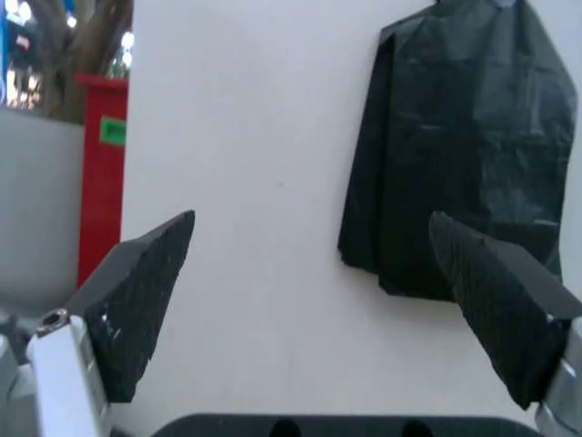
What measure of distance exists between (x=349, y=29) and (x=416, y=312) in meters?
0.395

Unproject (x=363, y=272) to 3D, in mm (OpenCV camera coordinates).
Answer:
(136, 71, 539)

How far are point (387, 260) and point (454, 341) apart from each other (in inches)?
7.93

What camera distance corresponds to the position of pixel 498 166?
45.2 centimetres

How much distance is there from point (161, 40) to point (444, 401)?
28.04 inches

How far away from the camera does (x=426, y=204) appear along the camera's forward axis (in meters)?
0.463

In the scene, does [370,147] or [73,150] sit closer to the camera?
[370,147]

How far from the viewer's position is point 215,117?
50.0 centimetres

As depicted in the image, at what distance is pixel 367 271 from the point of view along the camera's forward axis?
1.767ft

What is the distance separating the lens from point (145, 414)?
574 millimetres

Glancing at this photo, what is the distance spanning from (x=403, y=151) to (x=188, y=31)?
1.237 feet

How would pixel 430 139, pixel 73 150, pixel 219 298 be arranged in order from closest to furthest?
1. pixel 430 139
2. pixel 219 298
3. pixel 73 150

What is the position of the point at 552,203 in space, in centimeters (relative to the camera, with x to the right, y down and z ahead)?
(42.5, -2.1, 47.1)

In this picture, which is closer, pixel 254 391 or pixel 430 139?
pixel 430 139

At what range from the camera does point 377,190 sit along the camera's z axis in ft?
1.590

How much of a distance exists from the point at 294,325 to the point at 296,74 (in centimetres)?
33.6

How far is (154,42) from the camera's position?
0.482m

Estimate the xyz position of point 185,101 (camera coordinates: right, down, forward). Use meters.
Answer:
(-0.176, -0.151, 0.495)

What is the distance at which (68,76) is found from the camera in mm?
774

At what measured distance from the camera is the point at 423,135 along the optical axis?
453mm

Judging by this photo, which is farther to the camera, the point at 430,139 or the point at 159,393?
the point at 159,393

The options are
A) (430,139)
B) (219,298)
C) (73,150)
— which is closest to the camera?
(430,139)

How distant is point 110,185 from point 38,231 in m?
0.221
